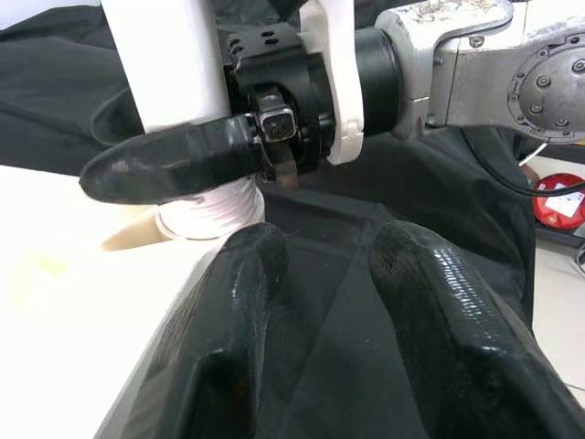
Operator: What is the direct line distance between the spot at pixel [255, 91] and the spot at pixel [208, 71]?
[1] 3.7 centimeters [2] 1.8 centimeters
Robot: 2
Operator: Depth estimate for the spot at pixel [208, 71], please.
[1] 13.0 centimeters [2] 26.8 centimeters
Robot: 1
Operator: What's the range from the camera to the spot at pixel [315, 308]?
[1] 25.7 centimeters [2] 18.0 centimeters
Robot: 1
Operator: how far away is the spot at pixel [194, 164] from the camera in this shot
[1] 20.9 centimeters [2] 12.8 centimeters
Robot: 2
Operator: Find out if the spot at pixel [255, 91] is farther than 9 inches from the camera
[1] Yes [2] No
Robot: 2
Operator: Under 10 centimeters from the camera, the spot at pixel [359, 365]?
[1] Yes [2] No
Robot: 2
